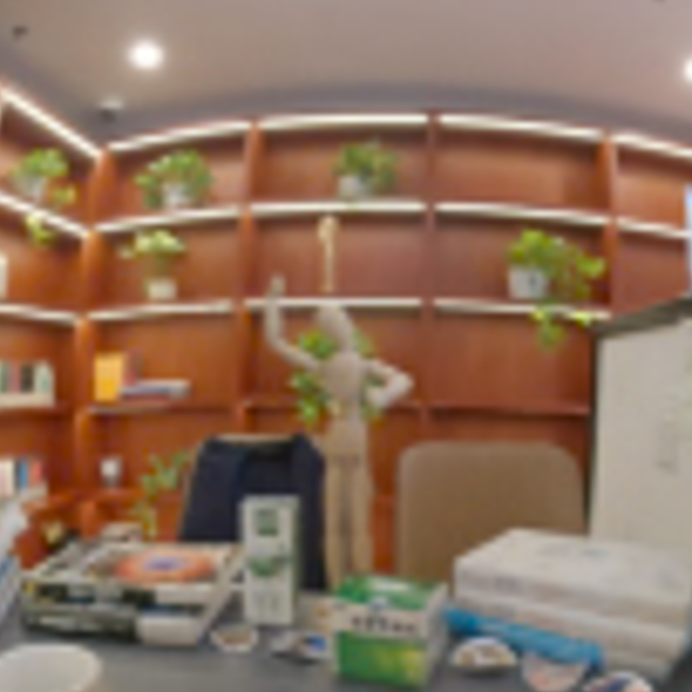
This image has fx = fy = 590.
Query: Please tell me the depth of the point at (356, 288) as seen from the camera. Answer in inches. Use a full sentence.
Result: The depth of the point at (356, 288) is 102.9 in.
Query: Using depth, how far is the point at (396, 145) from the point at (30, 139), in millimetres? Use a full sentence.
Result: In the real scene, the point at (396, 145) and the point at (30, 139) are separated by 1741 mm, point to point.
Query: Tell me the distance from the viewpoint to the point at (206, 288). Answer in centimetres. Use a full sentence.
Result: Relative to the camera, the point at (206, 288) sits at a depth of 271.1 cm.
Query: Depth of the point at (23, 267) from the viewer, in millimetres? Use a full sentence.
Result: The point at (23, 267) has a depth from the camera of 2446 mm.
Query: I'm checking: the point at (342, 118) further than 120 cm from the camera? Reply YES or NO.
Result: YES.
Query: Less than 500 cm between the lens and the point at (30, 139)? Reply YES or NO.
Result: YES.
